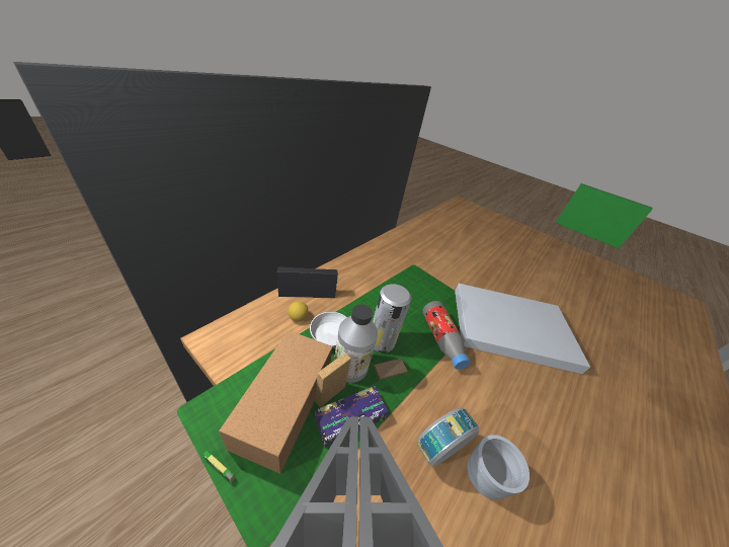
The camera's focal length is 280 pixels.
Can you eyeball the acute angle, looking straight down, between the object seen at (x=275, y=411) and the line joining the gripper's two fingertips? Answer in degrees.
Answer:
About 73 deg.
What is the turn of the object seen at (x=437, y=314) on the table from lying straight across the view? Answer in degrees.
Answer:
About 78 deg.
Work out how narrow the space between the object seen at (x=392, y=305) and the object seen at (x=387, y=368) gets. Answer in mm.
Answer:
About 20 mm.
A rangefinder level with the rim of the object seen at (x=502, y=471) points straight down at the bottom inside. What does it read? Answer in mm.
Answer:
About 46 mm.
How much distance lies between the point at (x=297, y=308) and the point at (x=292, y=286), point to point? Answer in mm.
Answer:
About 70 mm.
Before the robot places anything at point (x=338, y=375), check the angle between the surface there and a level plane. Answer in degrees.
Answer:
About 89 deg.
